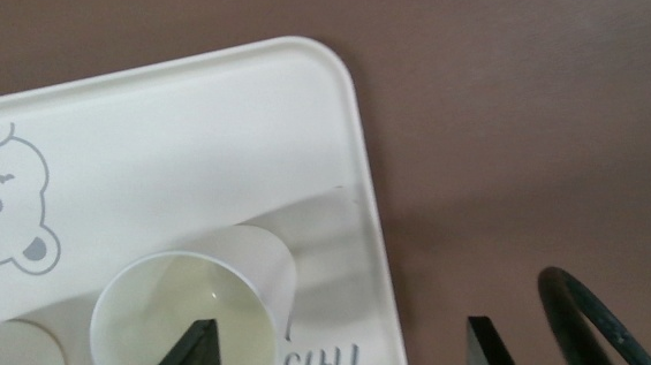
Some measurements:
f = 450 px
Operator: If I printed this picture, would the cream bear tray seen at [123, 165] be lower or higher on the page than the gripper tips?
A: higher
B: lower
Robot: A
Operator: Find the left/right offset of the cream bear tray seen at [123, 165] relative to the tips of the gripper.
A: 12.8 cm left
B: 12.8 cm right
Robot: A
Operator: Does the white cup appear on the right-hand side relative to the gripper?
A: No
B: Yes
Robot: A
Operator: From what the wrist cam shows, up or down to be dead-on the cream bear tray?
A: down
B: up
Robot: B
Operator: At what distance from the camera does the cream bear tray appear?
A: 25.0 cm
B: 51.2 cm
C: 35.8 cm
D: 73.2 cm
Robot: A
